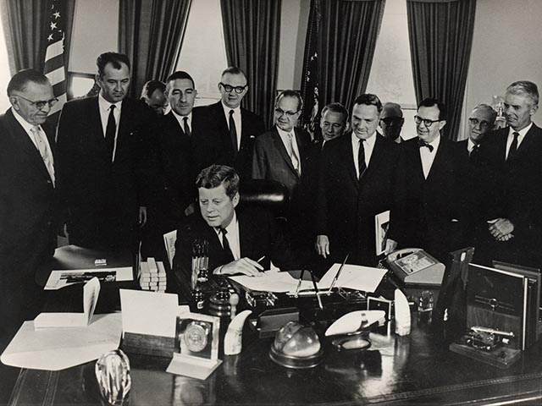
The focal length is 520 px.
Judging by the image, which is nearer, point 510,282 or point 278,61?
point 510,282

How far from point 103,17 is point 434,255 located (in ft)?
8.75

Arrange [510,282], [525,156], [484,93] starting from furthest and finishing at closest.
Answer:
[484,93] > [525,156] > [510,282]

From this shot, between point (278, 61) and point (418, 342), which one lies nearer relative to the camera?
point (418, 342)

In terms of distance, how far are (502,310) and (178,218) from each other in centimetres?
218

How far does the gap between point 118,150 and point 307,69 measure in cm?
150

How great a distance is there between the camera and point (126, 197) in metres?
3.17

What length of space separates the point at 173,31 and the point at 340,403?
2.69 m

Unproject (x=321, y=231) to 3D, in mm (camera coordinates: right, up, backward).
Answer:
(320, -180, -3285)

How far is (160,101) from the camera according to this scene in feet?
10.8

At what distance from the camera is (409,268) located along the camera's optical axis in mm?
2230

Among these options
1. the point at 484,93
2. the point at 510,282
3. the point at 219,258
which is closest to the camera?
the point at 510,282

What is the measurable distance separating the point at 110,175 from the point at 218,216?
0.93 metres

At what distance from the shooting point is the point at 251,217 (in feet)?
8.84

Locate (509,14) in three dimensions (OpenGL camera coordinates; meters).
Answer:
(1.83, 1.45, -3.97)

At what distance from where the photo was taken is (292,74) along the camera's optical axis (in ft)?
12.1

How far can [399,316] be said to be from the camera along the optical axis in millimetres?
1694

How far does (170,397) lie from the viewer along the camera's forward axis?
1250mm

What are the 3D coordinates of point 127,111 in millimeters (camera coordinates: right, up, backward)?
(-870, 557, -3133)

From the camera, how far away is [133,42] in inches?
124

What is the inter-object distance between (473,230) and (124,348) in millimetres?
2815

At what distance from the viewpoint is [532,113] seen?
3.47m

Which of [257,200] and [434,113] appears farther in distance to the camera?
[434,113]
